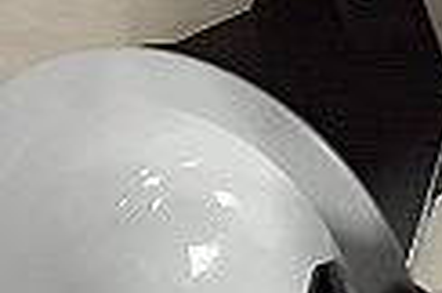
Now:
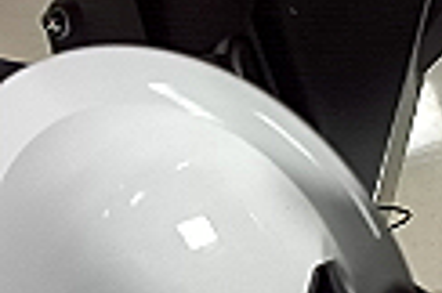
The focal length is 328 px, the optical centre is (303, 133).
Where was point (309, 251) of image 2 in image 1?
moved
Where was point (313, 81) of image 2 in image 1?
hidden
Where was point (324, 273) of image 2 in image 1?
on the gripper
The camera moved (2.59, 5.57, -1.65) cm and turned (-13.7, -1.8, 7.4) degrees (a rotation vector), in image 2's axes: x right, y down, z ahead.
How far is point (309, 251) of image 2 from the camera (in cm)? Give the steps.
Same point in image 1: it moved, so can't triangulate
Depth ≈ 12.9 cm
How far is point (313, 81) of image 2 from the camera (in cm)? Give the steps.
Same point in image 1: hidden, so can't triangulate
Depth ≈ 41.1 cm
